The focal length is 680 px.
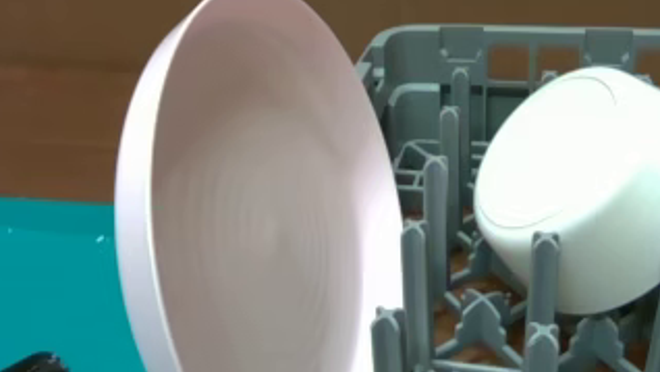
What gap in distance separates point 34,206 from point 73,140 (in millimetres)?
128

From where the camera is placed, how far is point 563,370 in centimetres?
30.0

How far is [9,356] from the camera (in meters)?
0.366

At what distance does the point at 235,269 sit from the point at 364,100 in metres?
0.118

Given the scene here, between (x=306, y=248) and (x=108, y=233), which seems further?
(x=108, y=233)

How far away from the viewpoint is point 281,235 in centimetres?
26.7

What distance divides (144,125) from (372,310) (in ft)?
0.545

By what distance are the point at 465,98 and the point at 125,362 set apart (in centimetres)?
23.7

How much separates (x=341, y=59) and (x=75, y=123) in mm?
387

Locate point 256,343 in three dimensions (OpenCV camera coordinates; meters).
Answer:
(-0.025, 0.054, 0.239)

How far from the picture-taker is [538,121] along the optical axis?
31.0 cm

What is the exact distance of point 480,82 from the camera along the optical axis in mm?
449

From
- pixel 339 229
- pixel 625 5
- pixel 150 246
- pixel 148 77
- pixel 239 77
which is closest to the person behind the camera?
pixel 150 246

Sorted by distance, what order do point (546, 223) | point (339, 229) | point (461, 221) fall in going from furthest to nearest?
point (461, 221) > point (339, 229) > point (546, 223)

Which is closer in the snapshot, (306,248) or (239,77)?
(239,77)

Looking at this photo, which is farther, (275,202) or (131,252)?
(275,202)

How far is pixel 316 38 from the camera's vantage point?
28.5 cm

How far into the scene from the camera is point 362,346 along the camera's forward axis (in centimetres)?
30.0

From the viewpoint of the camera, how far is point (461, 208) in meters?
0.399

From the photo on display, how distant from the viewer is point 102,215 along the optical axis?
17.89 inches

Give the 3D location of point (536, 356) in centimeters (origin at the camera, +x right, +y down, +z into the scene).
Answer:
(6.7, 5.5, 21.5)

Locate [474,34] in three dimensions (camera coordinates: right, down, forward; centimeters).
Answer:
(9.6, -10.1, 43.6)

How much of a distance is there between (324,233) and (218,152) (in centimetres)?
7.8
